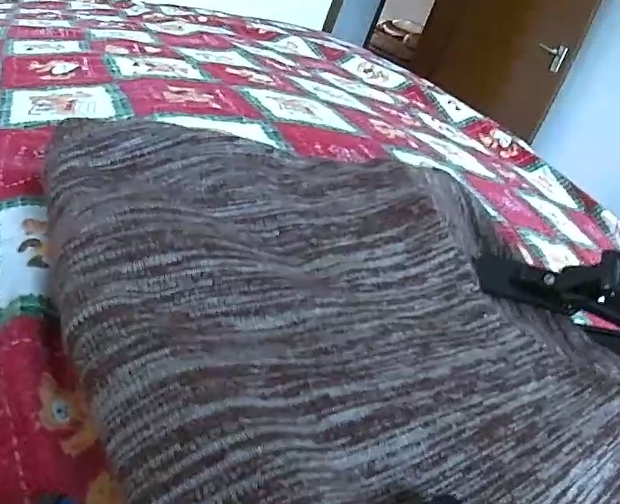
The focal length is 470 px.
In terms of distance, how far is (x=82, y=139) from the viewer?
19.0 cm

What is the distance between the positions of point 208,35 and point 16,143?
1.572 feet

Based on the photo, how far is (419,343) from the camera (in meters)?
0.16

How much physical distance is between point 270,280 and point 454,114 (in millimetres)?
659

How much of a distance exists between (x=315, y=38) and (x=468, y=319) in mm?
880

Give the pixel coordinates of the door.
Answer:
[531, 3]

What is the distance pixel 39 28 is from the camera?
494 mm

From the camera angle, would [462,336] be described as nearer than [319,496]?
No

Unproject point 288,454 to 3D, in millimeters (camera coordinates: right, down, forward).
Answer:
(-4, 45, 99)

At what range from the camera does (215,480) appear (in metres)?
0.09

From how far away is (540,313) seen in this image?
25.1cm

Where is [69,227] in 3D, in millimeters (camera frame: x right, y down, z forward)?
(-82, -12, 147)

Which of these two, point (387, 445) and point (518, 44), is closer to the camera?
point (387, 445)

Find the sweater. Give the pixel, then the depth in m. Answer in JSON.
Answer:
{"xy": [300, 387], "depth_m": 0.122}

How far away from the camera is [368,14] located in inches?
161.48

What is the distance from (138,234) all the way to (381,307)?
0.295 feet

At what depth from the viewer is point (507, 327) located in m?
0.22

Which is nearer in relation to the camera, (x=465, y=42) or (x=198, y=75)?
(x=198, y=75)

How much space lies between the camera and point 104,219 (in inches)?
5.96
